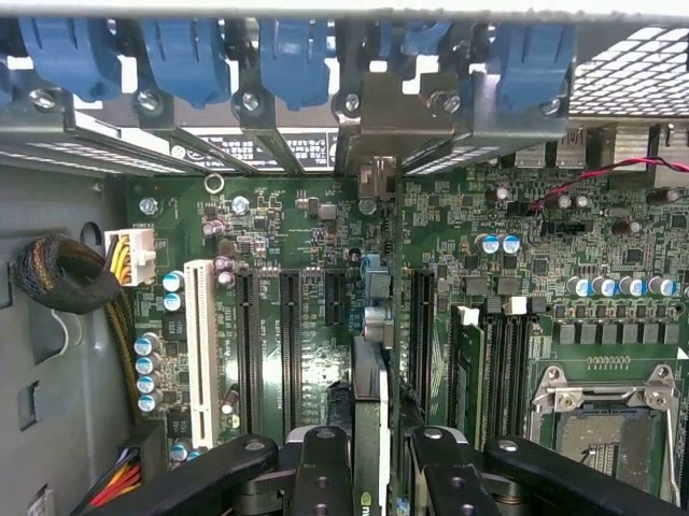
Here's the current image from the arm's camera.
In this image, is the gpu near (368,413) over 6 cm away from the camera? Yes or no? -> Yes
In this image, is the spot at (641,352) over 10 cm away from the camera? Yes or no? -> Yes
In this image, is the motherboard near (281,215) over 10 cm away from the camera? Yes or no? -> Yes
In this image, is the spot at (120,89) over 5.9 cm away from the camera? Yes or no? -> Yes
In this image, is the spot at (506,256) over 9 cm away from the camera? Yes or no? -> Yes
